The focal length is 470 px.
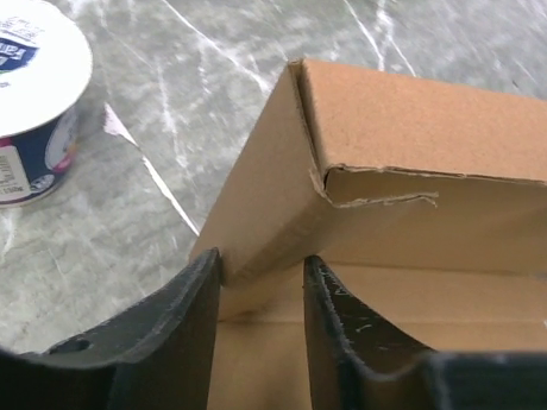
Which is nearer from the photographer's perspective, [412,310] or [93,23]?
[412,310]

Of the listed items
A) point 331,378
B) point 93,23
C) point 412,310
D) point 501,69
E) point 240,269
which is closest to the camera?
point 331,378

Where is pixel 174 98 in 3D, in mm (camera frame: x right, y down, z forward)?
(-55, -59, 259)

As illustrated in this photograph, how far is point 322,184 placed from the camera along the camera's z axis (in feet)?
0.301

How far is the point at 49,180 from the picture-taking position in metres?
0.193

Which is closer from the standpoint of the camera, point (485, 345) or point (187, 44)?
point (485, 345)

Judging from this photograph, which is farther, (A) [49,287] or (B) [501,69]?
(B) [501,69]

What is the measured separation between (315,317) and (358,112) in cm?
4.7

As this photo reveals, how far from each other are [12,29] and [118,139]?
0.243 ft

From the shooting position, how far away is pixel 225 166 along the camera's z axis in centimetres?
24.5

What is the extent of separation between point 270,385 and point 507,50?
352 millimetres

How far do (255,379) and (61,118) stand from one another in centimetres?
12.7

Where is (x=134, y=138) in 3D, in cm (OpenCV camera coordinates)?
(-7.0, -3.4, 23.8)

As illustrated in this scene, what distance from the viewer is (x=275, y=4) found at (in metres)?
0.330

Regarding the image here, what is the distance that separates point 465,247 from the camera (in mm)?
178

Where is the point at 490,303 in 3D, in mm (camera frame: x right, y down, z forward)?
(116, 53, 244)

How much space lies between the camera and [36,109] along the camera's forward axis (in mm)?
154

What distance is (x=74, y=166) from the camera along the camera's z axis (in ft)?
0.722

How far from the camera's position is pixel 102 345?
77 mm

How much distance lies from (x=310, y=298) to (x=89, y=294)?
0.113 m

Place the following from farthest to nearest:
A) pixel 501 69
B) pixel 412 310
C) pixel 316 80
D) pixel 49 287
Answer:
pixel 501 69 > pixel 412 310 > pixel 49 287 > pixel 316 80

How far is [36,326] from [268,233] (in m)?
0.118

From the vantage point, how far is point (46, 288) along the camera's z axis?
0.188 metres
